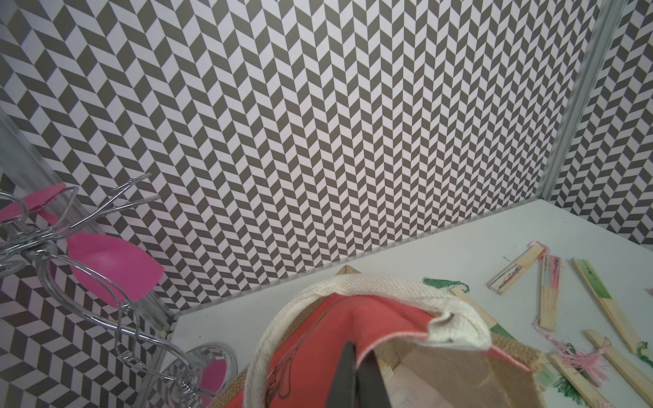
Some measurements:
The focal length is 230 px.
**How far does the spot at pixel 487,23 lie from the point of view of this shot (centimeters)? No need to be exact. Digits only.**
46

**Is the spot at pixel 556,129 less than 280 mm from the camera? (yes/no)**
no

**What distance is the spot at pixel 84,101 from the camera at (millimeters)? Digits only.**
337

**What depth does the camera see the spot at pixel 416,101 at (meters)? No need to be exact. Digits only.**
0.50

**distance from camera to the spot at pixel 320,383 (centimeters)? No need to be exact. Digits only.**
7

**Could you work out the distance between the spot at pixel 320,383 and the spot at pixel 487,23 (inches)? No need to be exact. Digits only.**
25

